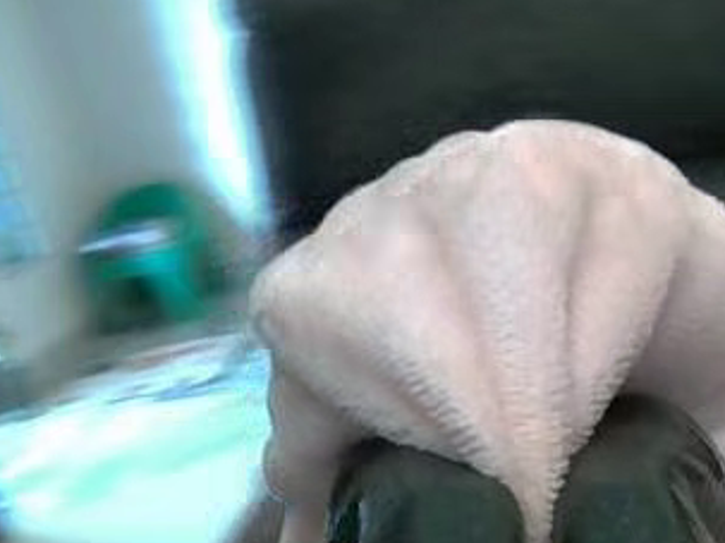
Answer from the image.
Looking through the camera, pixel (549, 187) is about 9.3 centimetres away.
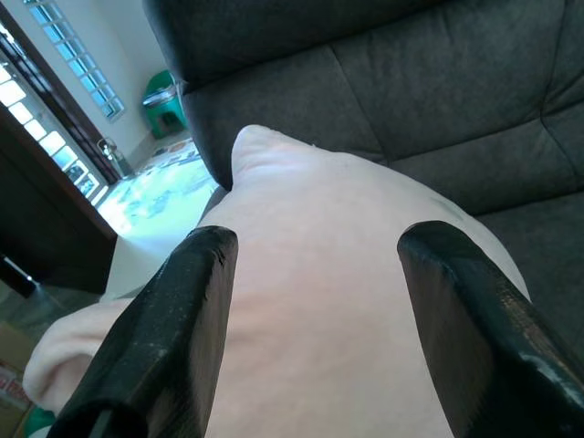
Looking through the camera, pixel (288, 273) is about 23.5 centimetres away.
